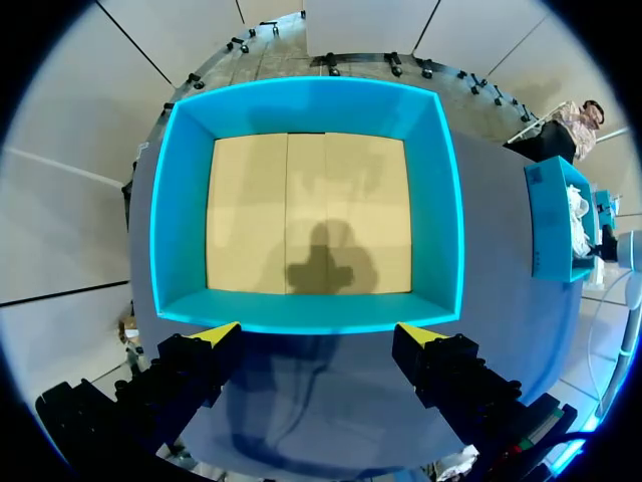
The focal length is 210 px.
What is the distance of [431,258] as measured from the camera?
0.27m

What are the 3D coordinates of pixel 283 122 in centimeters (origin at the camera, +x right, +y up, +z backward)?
(-5.9, 20.2, -30.2)

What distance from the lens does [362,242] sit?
339 millimetres

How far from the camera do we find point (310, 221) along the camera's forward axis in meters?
0.34

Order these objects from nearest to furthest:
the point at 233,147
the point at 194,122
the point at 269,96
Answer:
1. the point at 269,96
2. the point at 194,122
3. the point at 233,147

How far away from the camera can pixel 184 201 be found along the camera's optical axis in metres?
0.27

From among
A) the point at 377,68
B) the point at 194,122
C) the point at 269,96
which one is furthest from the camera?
the point at 377,68

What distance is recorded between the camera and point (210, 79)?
1137 millimetres

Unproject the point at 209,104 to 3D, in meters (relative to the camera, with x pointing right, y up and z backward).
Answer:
(-0.159, 0.203, -0.226)

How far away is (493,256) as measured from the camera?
13.61 inches

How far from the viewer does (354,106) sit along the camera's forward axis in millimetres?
259

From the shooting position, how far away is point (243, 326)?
20.1 centimetres

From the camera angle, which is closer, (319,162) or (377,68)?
(319,162)

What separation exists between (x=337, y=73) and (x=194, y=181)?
137.6cm

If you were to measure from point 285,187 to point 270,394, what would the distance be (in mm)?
394

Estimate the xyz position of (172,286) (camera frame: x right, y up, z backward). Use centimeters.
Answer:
(-19.9, -5.5, -23.3)

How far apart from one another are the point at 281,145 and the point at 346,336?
35.2cm

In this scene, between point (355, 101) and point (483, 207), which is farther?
point (483, 207)

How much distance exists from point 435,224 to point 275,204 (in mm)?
248

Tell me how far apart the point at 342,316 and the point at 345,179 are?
22.0 centimetres

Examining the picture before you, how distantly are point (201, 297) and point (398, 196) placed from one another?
35.8cm

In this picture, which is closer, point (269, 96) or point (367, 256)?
point (269, 96)

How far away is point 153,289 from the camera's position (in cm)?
20.1
